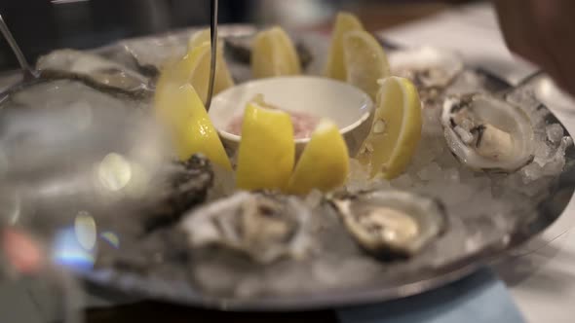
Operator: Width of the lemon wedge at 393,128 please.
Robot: around 3.6 centimeters
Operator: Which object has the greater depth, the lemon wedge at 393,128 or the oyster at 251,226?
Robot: the lemon wedge
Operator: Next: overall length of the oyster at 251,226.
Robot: around 7.6 centimeters
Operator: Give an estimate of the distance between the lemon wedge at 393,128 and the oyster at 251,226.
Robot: around 15.7 centimeters
